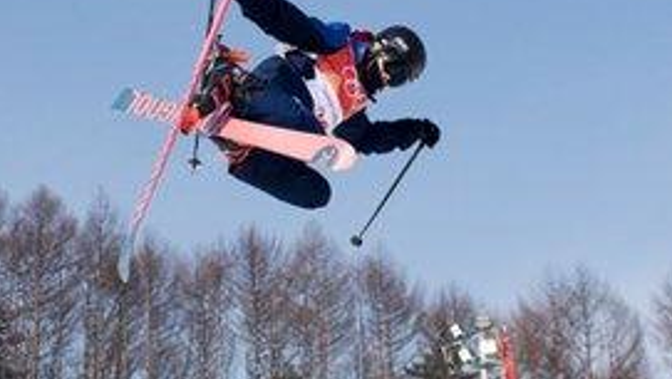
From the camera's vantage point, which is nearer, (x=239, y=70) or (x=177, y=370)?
(x=239, y=70)

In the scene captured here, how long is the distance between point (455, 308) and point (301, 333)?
21.0ft

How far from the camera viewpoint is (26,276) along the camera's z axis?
44101 millimetres

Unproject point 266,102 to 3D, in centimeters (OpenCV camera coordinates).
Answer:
(-40, -51, 663)

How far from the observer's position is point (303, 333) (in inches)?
1703

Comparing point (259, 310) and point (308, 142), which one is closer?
point (308, 142)

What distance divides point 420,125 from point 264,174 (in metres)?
1.29

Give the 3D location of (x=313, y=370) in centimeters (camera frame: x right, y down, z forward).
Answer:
(-84, 703, 4322)

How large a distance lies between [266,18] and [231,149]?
0.92 m

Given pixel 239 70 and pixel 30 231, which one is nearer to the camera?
pixel 239 70

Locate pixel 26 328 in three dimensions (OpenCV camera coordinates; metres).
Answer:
(-11.59, 5.29, 43.69)

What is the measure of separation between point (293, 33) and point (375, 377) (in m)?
37.4

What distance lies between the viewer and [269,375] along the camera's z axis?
43137mm

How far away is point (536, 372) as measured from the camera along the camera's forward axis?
4004 cm

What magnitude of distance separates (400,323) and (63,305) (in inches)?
510

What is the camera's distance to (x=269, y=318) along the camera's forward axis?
1705 inches

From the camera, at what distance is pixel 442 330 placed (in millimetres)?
42481

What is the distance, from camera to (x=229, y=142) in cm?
693

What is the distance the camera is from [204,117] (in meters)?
6.74

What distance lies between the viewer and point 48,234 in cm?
4445

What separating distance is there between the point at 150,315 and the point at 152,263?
2.25 metres
